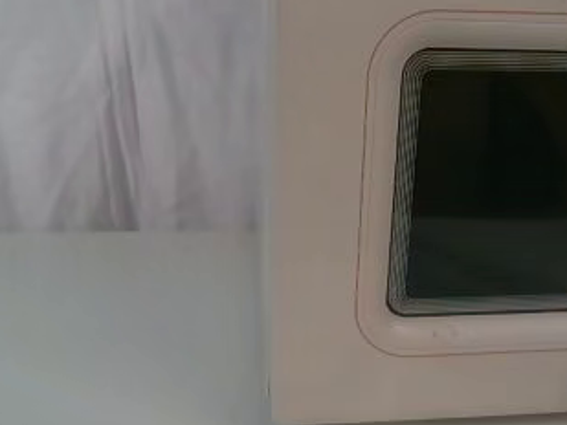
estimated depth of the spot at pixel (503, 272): 33.8 centimetres
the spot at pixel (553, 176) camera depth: 32.3 centimetres
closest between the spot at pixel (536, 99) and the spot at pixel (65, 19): the spot at pixel (536, 99)
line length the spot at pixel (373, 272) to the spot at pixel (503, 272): 6.5 centimetres
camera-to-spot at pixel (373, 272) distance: 32.6 centimetres
